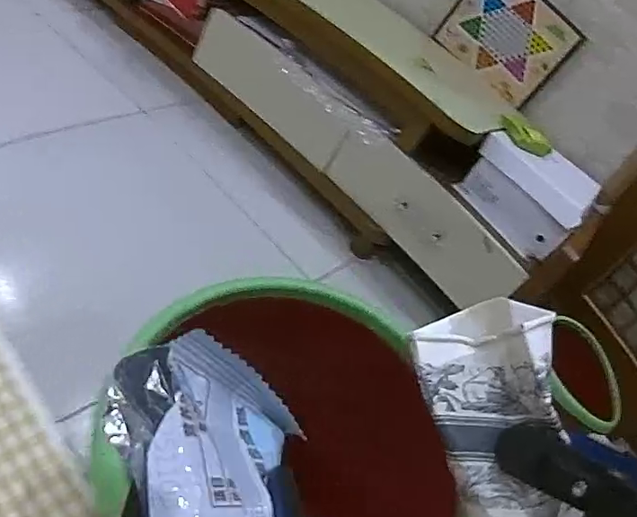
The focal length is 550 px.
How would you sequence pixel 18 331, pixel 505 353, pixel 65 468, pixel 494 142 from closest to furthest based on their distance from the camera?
pixel 505 353 < pixel 65 468 < pixel 18 331 < pixel 494 142

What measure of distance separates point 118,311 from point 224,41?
0.76 metres

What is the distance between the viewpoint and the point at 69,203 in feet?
3.11

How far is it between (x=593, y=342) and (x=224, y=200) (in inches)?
32.31

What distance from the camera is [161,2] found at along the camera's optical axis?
1340 millimetres

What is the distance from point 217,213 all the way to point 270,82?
35.2cm

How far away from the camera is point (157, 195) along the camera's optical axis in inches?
42.07

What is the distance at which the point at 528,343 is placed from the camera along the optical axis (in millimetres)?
179

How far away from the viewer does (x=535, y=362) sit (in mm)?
178

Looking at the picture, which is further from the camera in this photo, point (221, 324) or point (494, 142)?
point (494, 142)

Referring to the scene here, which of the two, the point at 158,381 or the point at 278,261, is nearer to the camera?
the point at 158,381

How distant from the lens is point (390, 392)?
1.279ft

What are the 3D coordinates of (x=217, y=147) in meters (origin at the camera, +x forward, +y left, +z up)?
(1.281, 0.230, 0.266)

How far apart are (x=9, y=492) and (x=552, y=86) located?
1375 mm

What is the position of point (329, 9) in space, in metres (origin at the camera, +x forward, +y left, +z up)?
(1.145, -0.043, 0.555)

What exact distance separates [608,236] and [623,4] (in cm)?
56.1

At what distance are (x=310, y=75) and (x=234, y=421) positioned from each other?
3.740 ft

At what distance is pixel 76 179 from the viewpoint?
996 mm

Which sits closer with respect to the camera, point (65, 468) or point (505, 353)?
point (505, 353)

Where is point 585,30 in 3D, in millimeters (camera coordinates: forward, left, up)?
(1143, -656, 563)

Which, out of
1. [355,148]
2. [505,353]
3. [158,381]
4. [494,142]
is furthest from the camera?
[355,148]

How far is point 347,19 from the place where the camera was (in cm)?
115.0

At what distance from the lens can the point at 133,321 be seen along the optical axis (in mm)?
842
